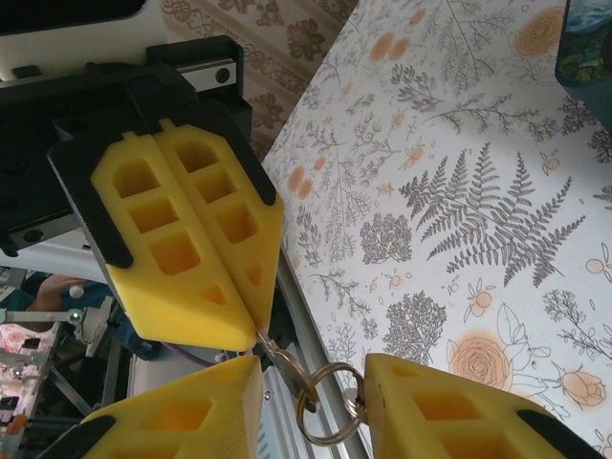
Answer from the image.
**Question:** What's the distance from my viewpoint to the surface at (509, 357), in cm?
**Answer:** 22.6 centimeters from the camera.

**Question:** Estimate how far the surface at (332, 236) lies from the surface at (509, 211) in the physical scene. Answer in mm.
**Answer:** The distance is about 198 millimeters.

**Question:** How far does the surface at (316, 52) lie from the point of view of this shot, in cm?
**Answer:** Around 66.1 centimeters.

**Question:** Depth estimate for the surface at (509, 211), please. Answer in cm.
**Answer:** The camera is 25.7 centimeters from the surface at (509, 211).

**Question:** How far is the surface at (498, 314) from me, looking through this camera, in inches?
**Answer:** Its depth is about 9.4 inches.

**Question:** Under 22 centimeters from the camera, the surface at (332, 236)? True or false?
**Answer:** false

